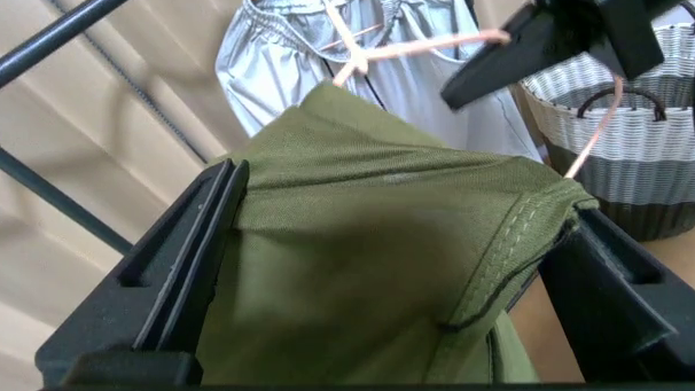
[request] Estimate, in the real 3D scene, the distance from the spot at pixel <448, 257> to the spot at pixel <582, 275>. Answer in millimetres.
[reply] I get 42 millimetres.
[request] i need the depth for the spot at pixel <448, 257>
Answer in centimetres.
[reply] It's about 13.9 centimetres away.
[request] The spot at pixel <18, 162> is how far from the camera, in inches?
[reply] 17.2 inches.
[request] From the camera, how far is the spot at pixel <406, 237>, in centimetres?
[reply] It's roughly 14.3 centimetres from the lens.
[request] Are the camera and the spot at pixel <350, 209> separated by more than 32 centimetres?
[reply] No.
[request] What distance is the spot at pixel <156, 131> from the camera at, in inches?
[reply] I'd say 25.1 inches.
